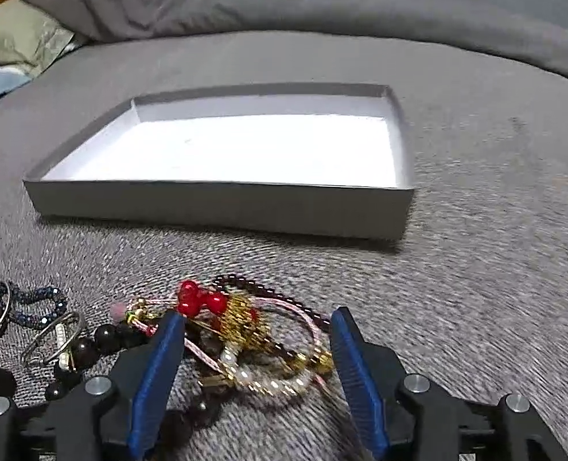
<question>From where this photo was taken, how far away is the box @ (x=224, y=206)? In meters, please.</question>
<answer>0.203 m.</answer>
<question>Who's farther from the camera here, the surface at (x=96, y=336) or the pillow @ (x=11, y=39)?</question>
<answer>The pillow @ (x=11, y=39).</answer>
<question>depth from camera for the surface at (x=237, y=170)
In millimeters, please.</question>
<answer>279 mm.</answer>
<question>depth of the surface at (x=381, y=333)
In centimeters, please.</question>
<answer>15.8 cm.</answer>
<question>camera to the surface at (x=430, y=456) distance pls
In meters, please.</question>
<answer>0.055 m.</answer>
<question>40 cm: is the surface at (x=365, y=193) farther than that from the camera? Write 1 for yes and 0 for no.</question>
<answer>0</answer>
